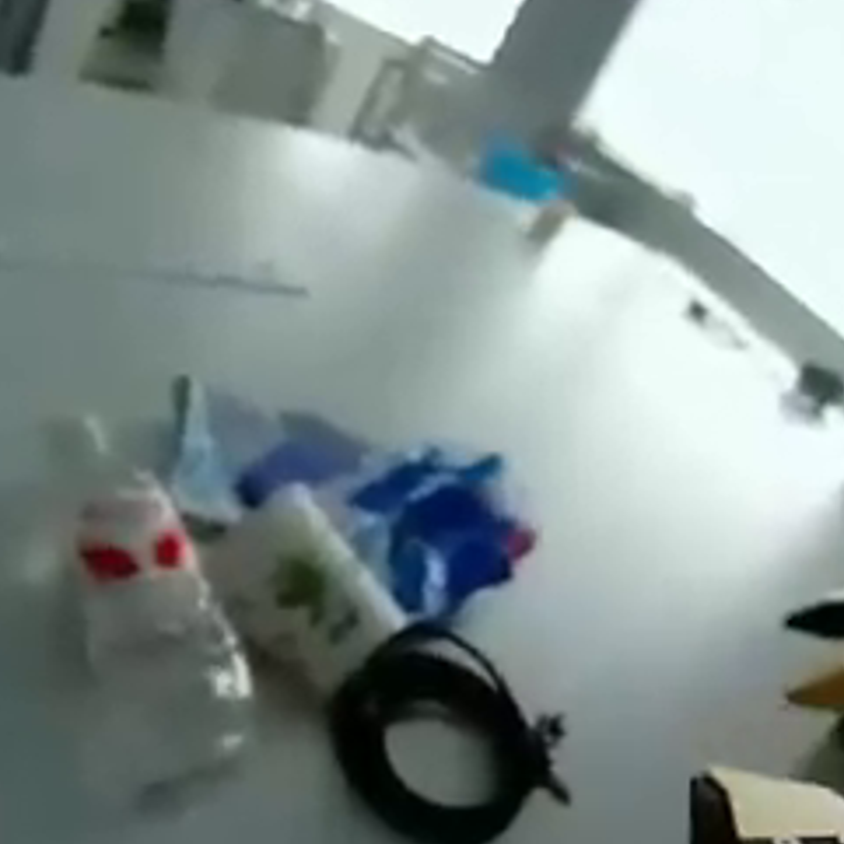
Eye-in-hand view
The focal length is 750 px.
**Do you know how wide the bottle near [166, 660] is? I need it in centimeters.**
Just about 5 centimeters.

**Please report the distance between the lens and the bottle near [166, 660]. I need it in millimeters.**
Roughly 280 millimeters from the viewpoint.

